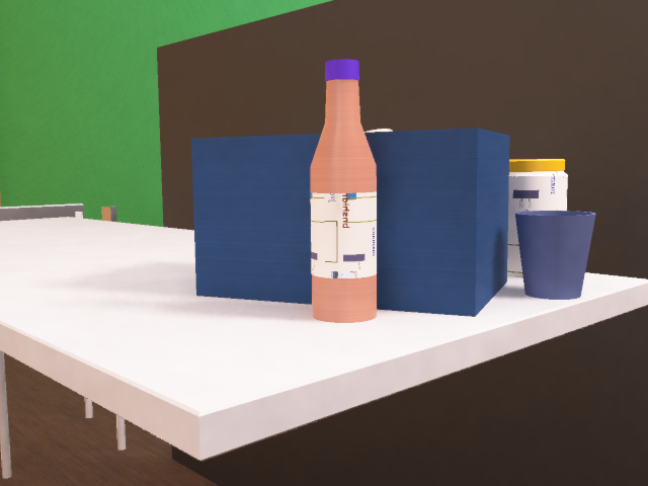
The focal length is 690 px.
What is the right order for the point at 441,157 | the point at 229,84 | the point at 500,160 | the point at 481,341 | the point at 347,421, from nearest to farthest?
the point at 481,341, the point at 441,157, the point at 500,160, the point at 347,421, the point at 229,84

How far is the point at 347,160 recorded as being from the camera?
601 millimetres

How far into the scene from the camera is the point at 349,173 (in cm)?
60.0

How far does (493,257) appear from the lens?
722mm

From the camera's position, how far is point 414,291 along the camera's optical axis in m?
0.655

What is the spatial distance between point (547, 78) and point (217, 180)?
29.93 inches

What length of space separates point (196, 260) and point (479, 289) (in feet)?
0.981

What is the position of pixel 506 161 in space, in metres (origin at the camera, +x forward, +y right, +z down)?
(0.785, 0.205, -0.092)

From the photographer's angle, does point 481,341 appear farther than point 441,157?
No

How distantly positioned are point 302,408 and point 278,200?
294 mm

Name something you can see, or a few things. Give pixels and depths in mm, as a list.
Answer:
- bottle (343, 207): 603 mm
- cup (554, 251): 700 mm

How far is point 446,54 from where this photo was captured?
1.392 m

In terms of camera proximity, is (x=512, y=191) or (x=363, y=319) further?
(x=512, y=191)

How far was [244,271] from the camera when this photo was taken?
724mm

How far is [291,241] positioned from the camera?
0.699 meters

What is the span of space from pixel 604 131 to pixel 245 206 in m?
0.735

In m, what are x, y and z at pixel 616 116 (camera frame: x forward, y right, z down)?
(1.161, 0.483, -0.209)

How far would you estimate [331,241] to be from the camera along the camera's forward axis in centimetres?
60.9
